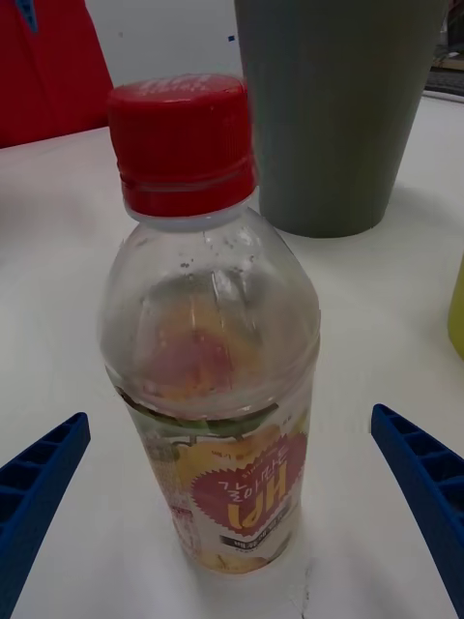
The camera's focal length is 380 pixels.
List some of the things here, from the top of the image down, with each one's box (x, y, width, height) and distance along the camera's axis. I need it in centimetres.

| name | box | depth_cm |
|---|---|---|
| red fabric | [0, 0, 112, 147] | 76.9 |
| gray-green cup | [235, 0, 212, 237] | 31.7 |
| red fabric | [108, 74, 148, 143] | 7.1 |
| plastic bottle | [100, 75, 220, 499] | 9.0 |

